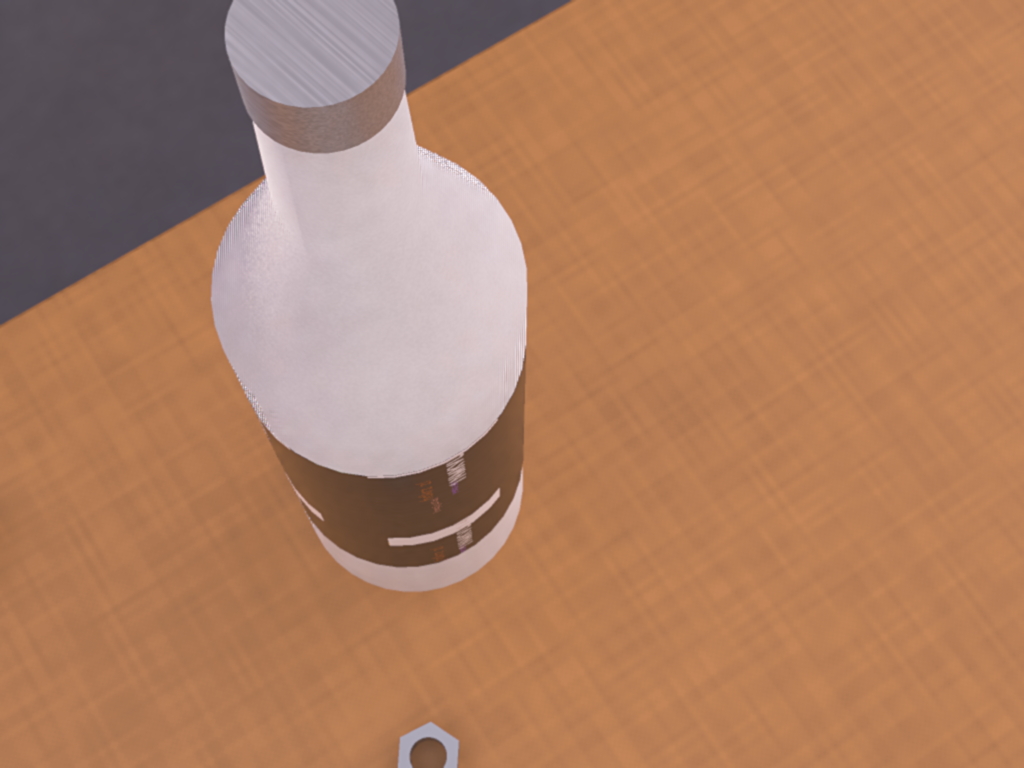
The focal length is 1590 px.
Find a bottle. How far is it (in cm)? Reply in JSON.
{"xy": [371, 302], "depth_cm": 33.7}
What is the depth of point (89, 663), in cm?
53.7
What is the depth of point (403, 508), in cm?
43.5
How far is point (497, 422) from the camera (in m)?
0.411
